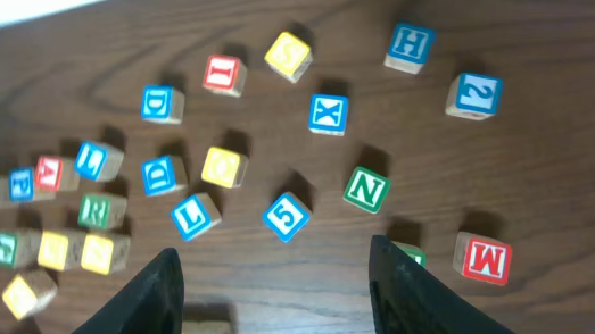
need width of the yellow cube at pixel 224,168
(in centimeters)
3.5 centimeters
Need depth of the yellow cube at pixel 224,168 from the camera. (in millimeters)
325 millimeters
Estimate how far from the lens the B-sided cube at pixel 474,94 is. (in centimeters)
28.7 centimeters
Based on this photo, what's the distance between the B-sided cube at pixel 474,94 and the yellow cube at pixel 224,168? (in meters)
0.212 meters
